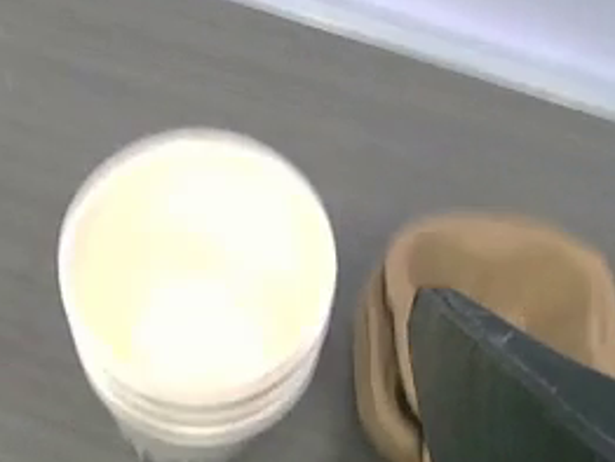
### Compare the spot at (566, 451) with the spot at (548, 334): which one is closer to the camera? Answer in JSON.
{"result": "spot at (566, 451)"}

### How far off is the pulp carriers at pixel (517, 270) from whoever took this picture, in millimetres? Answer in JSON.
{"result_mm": 413}

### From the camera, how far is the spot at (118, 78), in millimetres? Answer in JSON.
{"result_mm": 508}

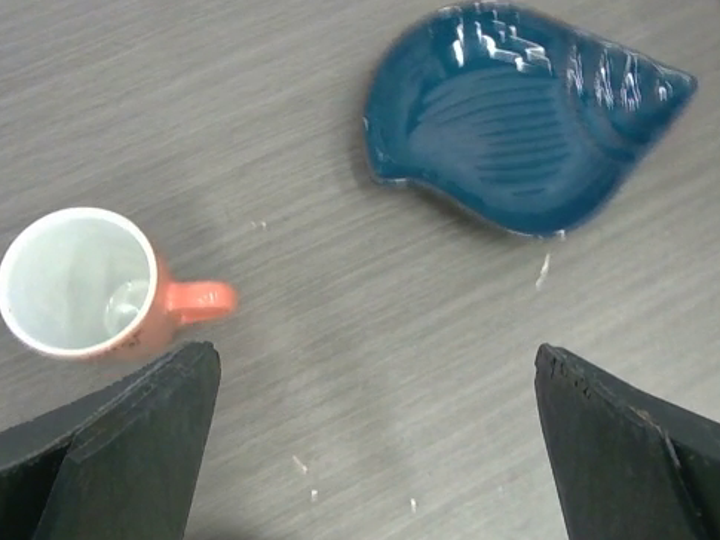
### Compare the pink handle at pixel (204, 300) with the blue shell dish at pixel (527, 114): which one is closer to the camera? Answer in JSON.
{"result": "pink handle"}

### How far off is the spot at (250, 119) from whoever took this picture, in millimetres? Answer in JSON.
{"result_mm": 382}

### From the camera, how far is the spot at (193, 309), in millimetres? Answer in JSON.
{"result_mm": 284}

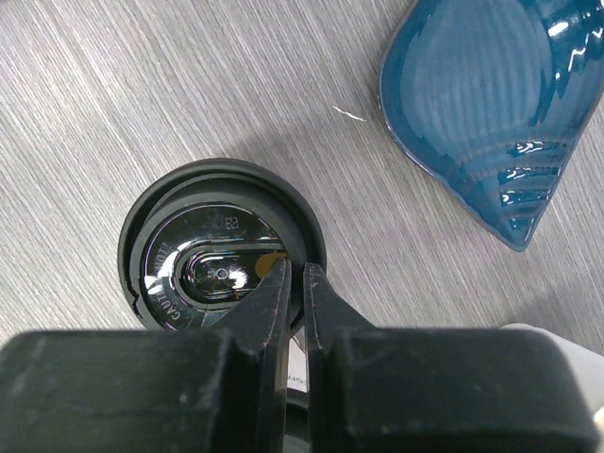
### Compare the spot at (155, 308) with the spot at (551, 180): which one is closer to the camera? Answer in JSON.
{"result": "spot at (155, 308)"}

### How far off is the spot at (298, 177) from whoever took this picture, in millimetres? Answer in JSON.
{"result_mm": 267}

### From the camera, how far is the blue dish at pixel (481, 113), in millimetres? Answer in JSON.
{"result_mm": 260}

